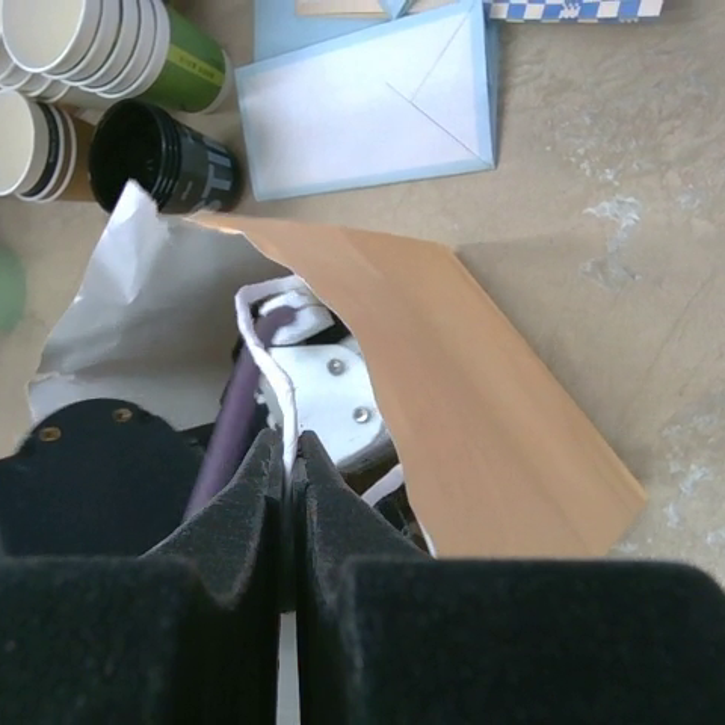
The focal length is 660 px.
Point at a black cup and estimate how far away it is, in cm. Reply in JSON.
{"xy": [133, 154], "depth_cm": 54.3}
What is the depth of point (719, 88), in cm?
37.3
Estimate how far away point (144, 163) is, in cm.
55.2
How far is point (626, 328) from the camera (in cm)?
40.8
